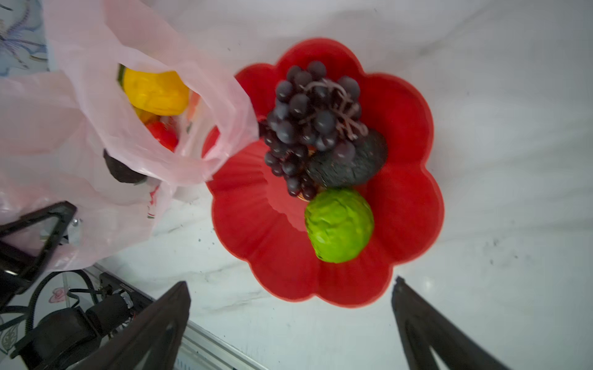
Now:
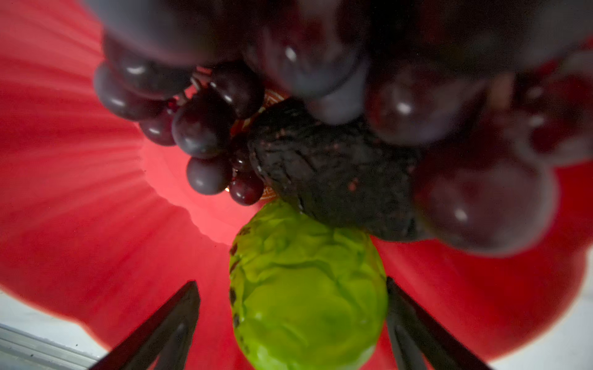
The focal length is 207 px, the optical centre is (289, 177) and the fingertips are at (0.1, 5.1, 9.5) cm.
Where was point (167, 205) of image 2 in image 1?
[277, 213]
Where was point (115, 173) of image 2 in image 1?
[258, 199]
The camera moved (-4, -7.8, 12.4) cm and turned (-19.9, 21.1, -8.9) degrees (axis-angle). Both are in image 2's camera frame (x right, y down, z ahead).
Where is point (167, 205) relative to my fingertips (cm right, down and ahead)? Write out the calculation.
Same point in image 1: (277, 213)
Lens distortion: small
Corrected for the turn = (277, 213) rotated by (19.9, -21.1, 8.9) degrees = (194, 131)
Disparity in y = 131 - 205 = -74 px
Pixels from centre = 131 - 177 = -46 px
Depth = (focal length * move down - pixels from centre * move ahead) / disparity = (207 * (-7.8) - (-46) * 12.4) / (-74) = (-1614.6 - (-570.4)) / (-74) = -1044.2 / (-74) = 14.1 cm
Right of the camera ~ -8.3 cm
Down from the camera ~ 1.7 cm
From the fingertips = (right, down, depth) - fingertips = (-8.3, 1.7, 14.1) - (0.1, 5.1, 9.5) = (-8.4, -3.4, 4.6) cm
Between the fingers? no
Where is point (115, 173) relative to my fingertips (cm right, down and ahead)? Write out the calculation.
Same point in image 1: (258, 199)
Lens distortion: small
Corrected for the turn = (258, 199) rotated by (19.9, -21.1, 8.9) degrees = (171, 110)
Disparity in y = 110 - 173 = -63 px
Pixels from centre = 110 - 177 = -67 px
Depth = (focal length * move down - pixels from centre * move ahead) / disparity = (207 * (-7.8) - (-67) * 12.4) / (-63) = (-1614.6 - (-830.8)) / (-63) = -783.8 / (-63) = 12.4 cm
Right of the camera = (x - centre x) * depth / focal length = (115 - 289) * 12.4 / 207 = -10.4 cm
Down from the camera = (y - centre y) * depth / focal length = (173 - 177) * 12.4 / 207 = -0.2 cm
From the fingertips = (right, down, depth) - fingertips = (-10.4, -0.2, 12.4) - (0.1, 5.1, 9.5) = (-10.5, -5.3, 2.9) cm
Between the fingers? no
